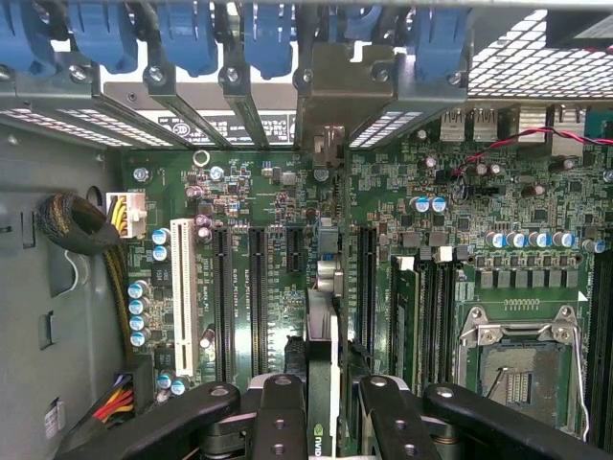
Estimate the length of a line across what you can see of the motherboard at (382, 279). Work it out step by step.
Physical size ~ 27.4 cm
Opposite edges: (128, 265), (591, 291)
Apparent size = sqrt((591 - 128)**2 + (291 - 265)**2) = 464 px
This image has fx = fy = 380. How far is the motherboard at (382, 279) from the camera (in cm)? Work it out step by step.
Distance from the camera = focal length * physical size / apparent size = 380 * 27.4 / 464 = 22.4 cm
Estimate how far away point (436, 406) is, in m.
0.095
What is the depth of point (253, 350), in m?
0.219
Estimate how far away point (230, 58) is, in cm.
9.9
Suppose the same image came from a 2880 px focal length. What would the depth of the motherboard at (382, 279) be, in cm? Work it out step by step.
Distance from the camera = focal length * physical size / apparent size = 2880 * 27.4 / 464 = 170.1 cm
